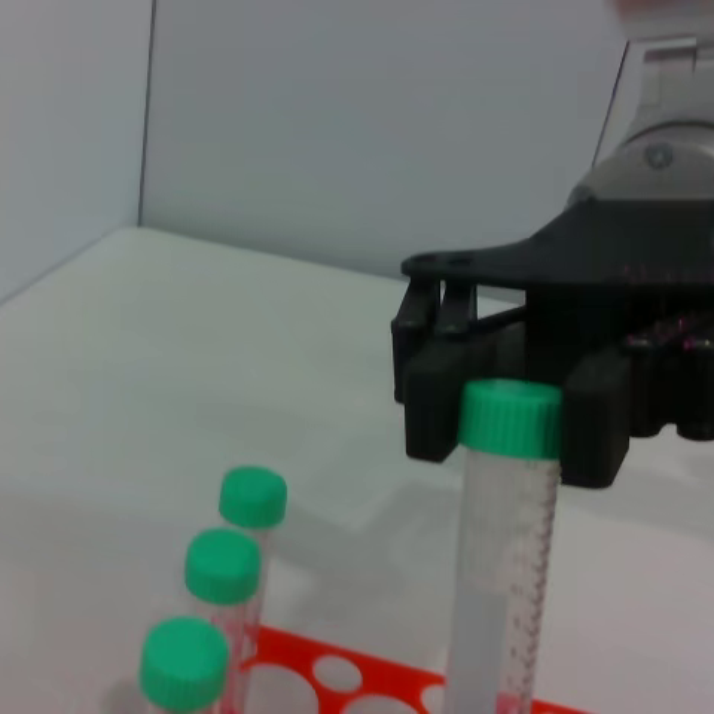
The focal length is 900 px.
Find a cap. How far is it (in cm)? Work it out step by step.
Location: (182, 673)
Opposite edges: (141, 658), (225, 671)
Apparent span = sqrt((225 - 141)**2 + (671 - 658)**2) = 85 px
Real span ~ 2.0 cm
Depth = focal length * real span / apparent span = 900 * 2.0 / 85 = 21.2 cm
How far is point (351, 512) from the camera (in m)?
0.479
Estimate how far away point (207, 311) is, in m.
0.689
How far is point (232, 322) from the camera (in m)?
0.678
